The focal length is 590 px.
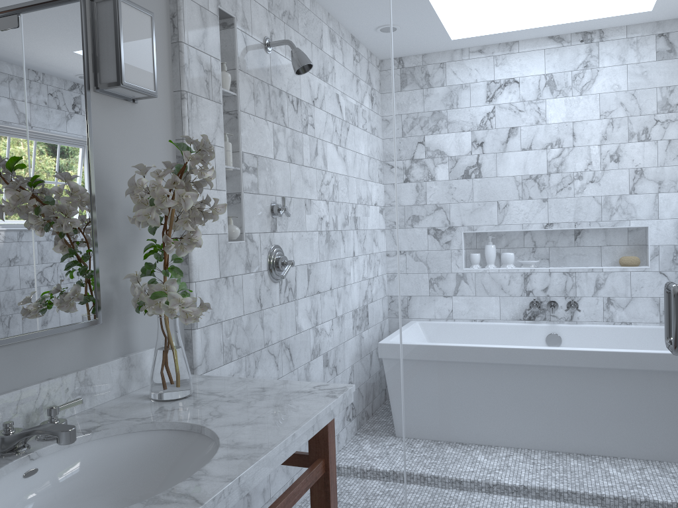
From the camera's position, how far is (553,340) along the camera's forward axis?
5202 mm

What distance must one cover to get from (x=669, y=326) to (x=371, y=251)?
3.11m

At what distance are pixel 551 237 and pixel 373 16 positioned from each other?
3011mm

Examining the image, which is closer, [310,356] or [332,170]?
[310,356]

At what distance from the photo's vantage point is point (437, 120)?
6.45 meters

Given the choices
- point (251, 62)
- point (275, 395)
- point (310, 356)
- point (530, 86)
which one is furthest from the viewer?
point (530, 86)

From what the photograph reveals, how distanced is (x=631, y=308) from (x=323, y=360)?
274 cm

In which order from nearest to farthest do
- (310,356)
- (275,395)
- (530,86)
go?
(275,395), (310,356), (530,86)

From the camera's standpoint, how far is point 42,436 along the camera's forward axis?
134 cm

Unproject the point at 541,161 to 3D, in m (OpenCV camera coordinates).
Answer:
(2.03, -0.93, 5.88)

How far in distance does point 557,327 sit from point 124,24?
459cm

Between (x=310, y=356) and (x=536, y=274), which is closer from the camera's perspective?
(x=310, y=356)

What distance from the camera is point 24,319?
1382mm

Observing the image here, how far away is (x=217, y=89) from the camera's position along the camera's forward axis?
219 inches

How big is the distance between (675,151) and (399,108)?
9.24ft

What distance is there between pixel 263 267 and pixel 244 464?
12.7 feet

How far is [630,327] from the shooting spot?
506 cm

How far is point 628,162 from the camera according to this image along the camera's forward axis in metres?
5.61

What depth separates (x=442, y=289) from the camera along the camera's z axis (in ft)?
19.0

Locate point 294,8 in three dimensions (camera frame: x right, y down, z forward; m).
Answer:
(-0.46, -2.57, 6.14)

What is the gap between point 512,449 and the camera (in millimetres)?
4410

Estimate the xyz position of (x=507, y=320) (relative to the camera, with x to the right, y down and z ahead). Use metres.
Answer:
(1.56, 0.62, 5.45)

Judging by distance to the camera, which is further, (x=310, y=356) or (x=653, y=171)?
(x=653, y=171)
